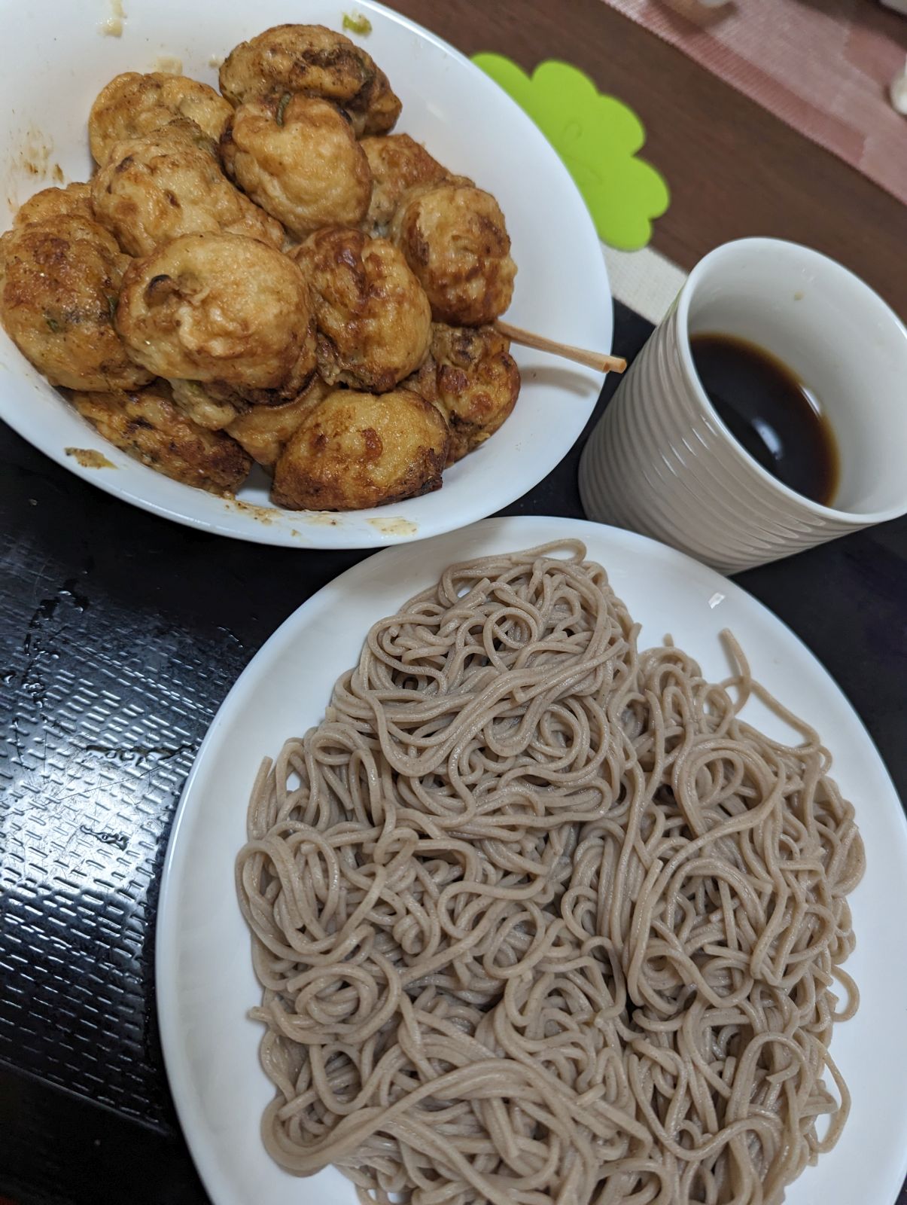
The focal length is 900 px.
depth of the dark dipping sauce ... 27.9 centimetres
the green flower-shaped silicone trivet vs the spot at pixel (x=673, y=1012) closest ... the spot at pixel (x=673, y=1012)
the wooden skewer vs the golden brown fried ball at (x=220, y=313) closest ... the golden brown fried ball
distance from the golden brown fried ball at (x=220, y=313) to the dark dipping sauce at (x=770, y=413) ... 17.1 centimetres
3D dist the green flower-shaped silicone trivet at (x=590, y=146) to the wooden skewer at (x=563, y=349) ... 12.5 centimetres
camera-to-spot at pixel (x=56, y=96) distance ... 22.2 centimetres
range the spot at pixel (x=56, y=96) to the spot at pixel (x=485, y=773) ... 20.9 centimetres
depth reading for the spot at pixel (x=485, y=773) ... 26.1 centimetres
